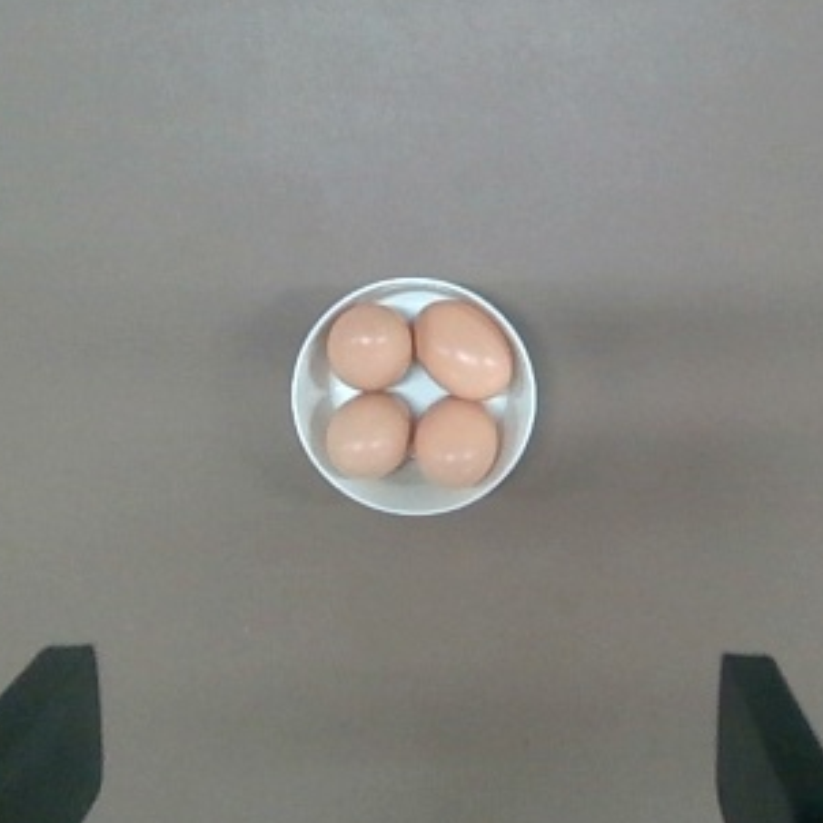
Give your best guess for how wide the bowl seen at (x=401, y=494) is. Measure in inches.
approx. 4.8 inches
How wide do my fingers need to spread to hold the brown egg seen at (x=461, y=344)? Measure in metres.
approx. 0.056 metres
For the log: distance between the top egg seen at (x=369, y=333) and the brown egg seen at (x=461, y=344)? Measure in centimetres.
approx. 4.6 centimetres
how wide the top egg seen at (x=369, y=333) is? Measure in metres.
approx. 0.039 metres
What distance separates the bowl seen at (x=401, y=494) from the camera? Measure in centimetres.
approx. 52.7 centimetres
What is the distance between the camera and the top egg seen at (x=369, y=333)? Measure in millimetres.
approx. 510 millimetres
